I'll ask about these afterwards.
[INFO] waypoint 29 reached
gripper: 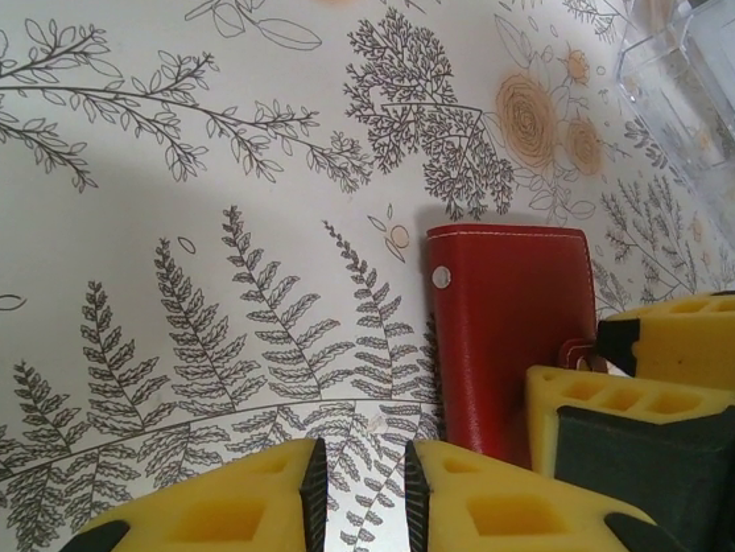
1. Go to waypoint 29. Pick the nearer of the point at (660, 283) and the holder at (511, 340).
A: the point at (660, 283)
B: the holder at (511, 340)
B
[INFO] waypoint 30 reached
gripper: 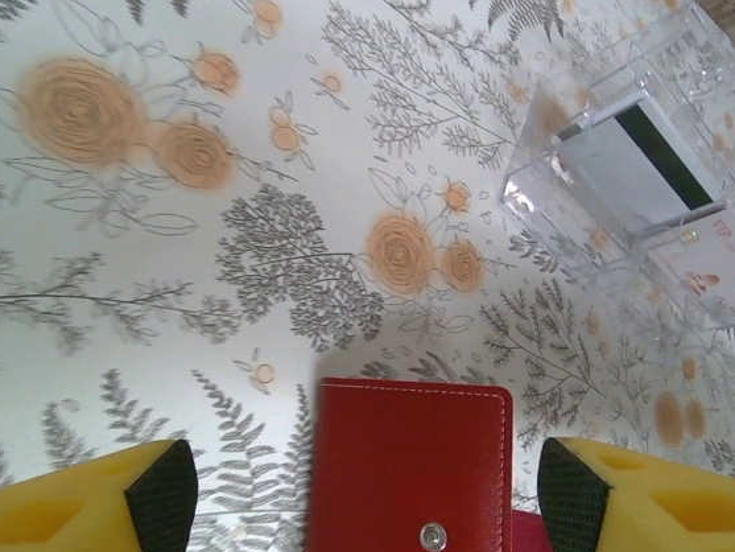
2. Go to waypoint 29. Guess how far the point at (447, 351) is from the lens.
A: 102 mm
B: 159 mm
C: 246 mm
B
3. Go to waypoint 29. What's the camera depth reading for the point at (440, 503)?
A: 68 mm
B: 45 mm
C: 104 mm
A
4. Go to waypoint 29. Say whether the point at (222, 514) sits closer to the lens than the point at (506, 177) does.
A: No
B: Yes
B
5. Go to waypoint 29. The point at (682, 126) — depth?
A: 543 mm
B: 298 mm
B
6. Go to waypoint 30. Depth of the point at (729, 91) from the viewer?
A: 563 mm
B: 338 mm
A
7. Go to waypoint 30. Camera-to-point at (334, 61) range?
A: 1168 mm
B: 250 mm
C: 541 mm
B
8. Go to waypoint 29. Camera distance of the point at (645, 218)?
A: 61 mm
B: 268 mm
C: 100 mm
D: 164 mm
B
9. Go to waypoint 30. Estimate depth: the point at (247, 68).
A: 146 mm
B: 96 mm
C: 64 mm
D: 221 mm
D
